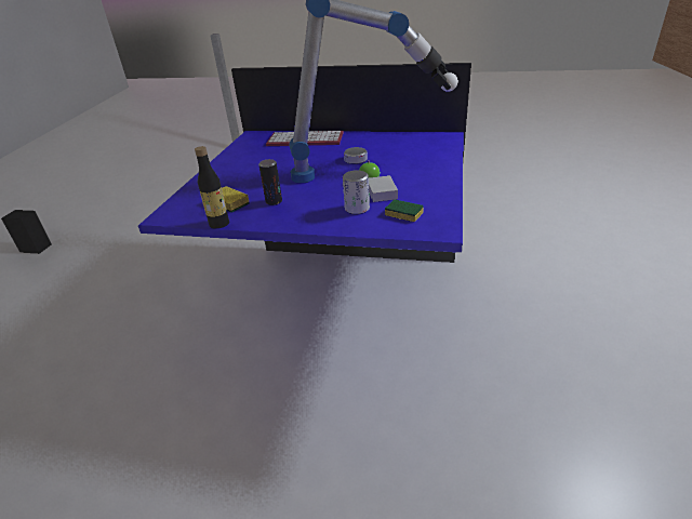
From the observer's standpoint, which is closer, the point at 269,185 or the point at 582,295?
the point at 269,185

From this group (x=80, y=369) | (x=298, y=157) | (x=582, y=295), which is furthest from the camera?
(x=582, y=295)

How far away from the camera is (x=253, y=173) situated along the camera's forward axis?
1639 millimetres

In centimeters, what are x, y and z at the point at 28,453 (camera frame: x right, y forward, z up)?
(-103.2, 148.6, -63.1)

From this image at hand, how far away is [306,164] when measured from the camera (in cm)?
152.8

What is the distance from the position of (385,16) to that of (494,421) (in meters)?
1.286

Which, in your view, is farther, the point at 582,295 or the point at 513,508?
the point at 582,295

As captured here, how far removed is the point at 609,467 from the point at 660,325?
730mm

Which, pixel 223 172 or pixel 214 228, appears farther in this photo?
pixel 223 172

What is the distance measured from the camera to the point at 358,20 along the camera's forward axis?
131.5 centimetres

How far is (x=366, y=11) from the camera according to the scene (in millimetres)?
1306

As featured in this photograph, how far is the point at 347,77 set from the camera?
1822mm

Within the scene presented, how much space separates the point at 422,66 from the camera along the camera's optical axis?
1423 millimetres

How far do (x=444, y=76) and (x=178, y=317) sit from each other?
144.9 centimetres

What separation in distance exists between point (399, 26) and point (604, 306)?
4.527ft

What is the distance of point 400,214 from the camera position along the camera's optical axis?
129.0 cm

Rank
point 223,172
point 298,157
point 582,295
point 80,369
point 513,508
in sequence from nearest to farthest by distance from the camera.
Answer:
point 513,508 → point 298,157 → point 223,172 → point 80,369 → point 582,295

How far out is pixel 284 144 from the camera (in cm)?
184.4

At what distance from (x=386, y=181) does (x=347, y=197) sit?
0.621 feet

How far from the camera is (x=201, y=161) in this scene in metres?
1.223

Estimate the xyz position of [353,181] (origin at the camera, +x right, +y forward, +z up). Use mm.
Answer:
(20, 1277, 219)

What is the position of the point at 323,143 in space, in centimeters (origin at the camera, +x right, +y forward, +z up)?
(-8.8, 182.4, 46.4)

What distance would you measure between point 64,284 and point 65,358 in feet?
1.885
